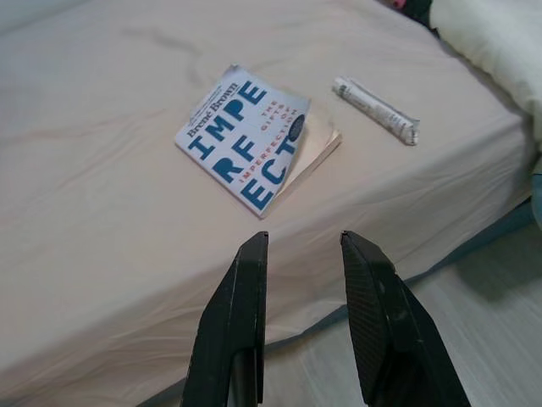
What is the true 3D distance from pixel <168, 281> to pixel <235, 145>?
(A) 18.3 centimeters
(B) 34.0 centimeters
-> A
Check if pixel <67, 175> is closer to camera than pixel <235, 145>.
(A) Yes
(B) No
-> B
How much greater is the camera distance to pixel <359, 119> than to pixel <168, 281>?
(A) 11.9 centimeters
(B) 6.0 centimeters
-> B
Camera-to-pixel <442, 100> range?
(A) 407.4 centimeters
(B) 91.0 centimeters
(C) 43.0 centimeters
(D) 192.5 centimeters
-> C
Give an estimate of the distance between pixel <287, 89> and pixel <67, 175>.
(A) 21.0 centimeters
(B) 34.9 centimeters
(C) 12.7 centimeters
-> B
